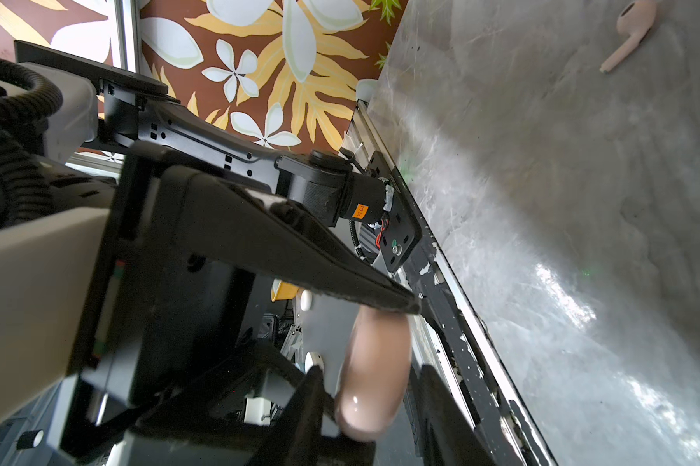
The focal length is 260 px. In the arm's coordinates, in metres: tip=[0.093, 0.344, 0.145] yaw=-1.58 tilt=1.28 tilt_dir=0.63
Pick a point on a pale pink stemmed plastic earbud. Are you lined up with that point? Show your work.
Pale pink stemmed plastic earbud: at (635, 21)
Going straight down, the gripper lands at: (582, 373)
Error right in the image ≈ 0.082 m
Error up in the image ≈ 0.168 m
Image right, in the arm's axes = (cos(yaw), sin(yaw)) = (cos(-1.58), sin(-1.58)) = (-0.009, -1.000)
Image up, in the arm's axes = (-sin(yaw), cos(yaw)) = (1.000, -0.009)
Move = error right × image right + error up × image up = 0.082 × (-0.009, -1.000) + 0.168 × (1.000, -0.009) = (0.167, -0.084) m
Target = tip + move = (0.093, 0.344) + (0.167, -0.084) = (0.260, 0.260) m
Distance to move = √(0.167² + (-0.084)²) = 0.187 m
Lined up (within 0.02 m)? 0.187 ≥ 0.02, so no
